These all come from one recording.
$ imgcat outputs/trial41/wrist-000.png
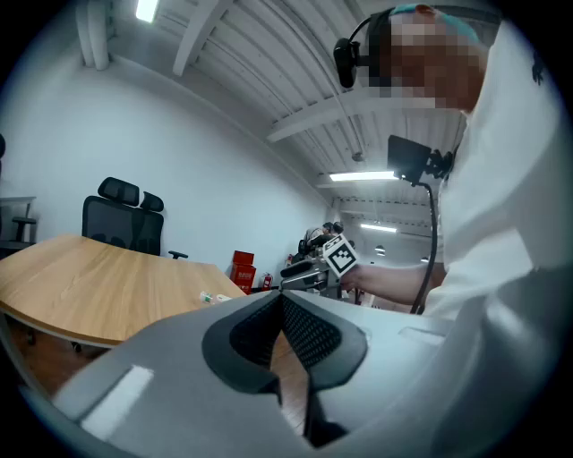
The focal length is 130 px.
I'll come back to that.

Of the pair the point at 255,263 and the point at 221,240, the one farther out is the point at 255,263.
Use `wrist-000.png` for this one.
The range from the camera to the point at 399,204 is 2.76 m.
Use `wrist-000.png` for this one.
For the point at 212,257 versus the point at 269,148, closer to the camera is the point at 212,257.
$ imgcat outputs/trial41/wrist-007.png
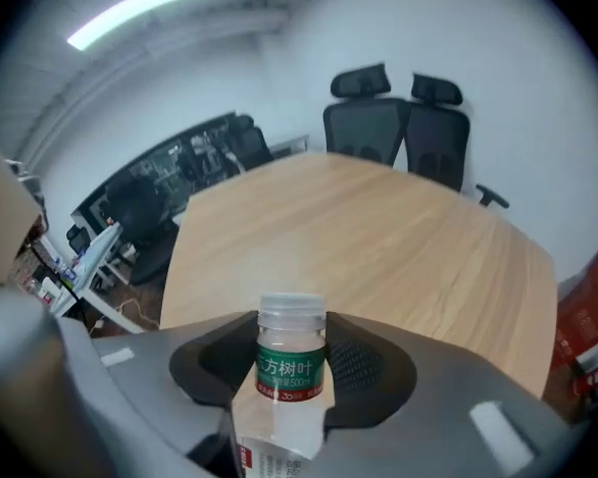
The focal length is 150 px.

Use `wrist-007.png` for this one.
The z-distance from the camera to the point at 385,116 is 0.51 m.
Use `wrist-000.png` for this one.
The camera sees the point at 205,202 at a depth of 1.43 m.
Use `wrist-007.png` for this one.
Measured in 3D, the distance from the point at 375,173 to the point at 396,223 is 0.27 m.
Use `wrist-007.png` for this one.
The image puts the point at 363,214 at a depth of 0.29 m.
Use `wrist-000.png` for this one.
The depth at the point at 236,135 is 1.53 m.
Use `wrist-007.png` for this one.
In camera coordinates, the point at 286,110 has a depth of 1.75 m.
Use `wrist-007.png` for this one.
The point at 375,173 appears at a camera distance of 0.44 m.
